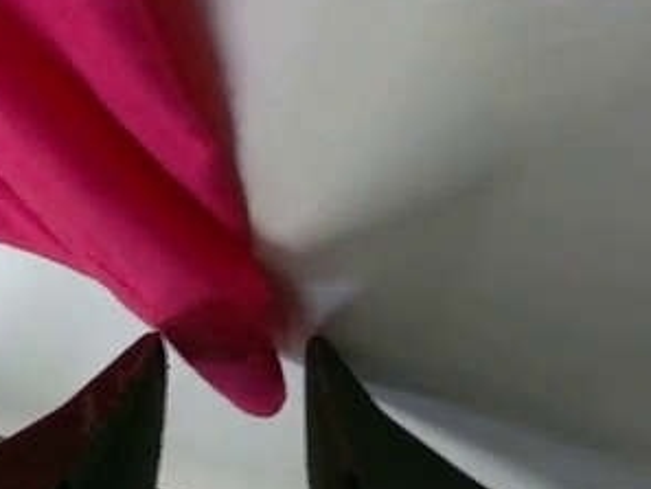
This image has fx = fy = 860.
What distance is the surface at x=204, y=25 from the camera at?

11.0 cm

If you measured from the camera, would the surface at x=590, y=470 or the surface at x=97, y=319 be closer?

the surface at x=590, y=470

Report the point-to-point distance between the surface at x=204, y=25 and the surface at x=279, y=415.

9.4 cm

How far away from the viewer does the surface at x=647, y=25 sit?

7.8 cm

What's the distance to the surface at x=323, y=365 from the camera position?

13.2 cm

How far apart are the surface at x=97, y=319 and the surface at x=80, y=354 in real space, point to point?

2.7 cm

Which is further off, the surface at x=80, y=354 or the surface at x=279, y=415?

the surface at x=80, y=354

